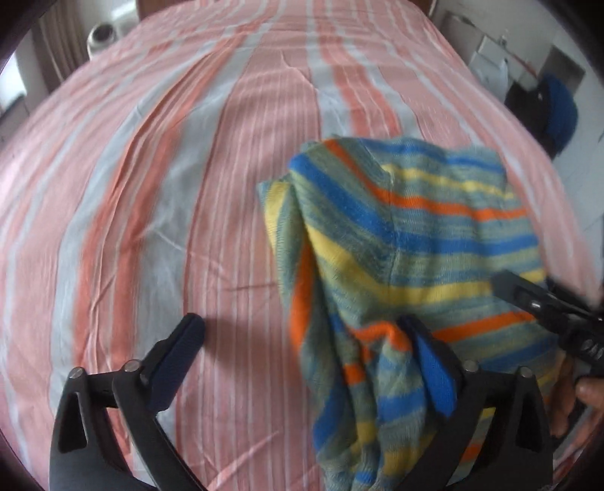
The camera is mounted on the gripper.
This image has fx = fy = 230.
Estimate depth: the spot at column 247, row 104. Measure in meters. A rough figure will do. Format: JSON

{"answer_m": 0.17}

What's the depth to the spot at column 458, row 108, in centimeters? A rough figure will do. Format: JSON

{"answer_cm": 23}

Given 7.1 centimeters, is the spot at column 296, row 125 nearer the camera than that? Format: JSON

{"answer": false}

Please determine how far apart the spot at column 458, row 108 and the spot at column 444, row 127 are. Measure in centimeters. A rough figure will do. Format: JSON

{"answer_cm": 10}

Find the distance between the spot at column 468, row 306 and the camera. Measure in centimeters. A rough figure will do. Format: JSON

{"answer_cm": 10}

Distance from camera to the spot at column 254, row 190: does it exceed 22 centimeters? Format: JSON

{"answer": false}

